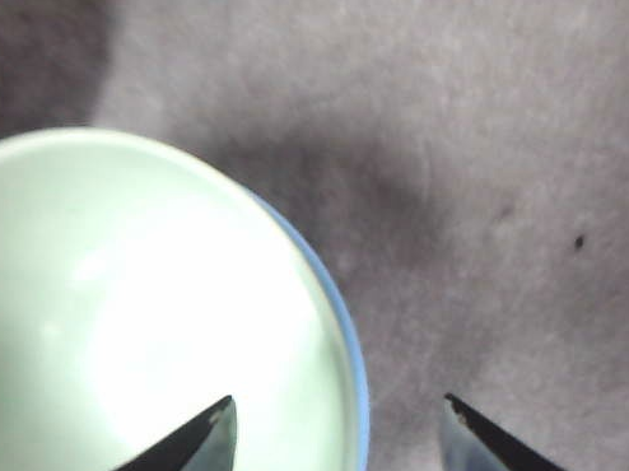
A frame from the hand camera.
> Sideways distance, fingertips to the green bowl near <115, 340>? I need it in inches. Roughly is fine.
About 3 inches left.
